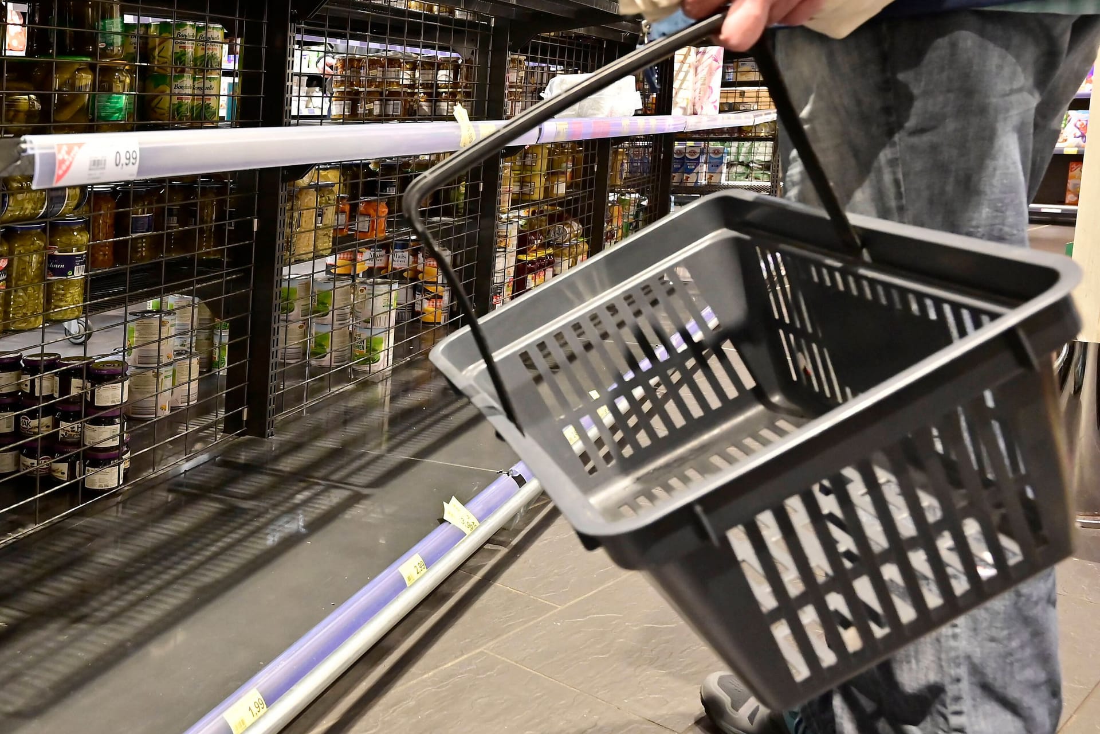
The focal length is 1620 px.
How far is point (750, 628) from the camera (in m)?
1.545
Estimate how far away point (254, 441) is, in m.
3.108
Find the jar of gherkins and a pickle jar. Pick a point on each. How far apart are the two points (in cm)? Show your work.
Jar of gherkins: pixel (27, 275), depth ~ 261.0 cm
Pickle jar: pixel (67, 268), depth ~ 260.7 cm
Gap across the image ~ 6.7 cm
Depth gap = 261.0 - 260.7 = 0.3 cm
Total distance = sqrt(gap across the image**2 + depth gap**2) = sqrt(6.7**2 + 0.3**2) = 6.7 cm
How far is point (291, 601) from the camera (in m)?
2.489
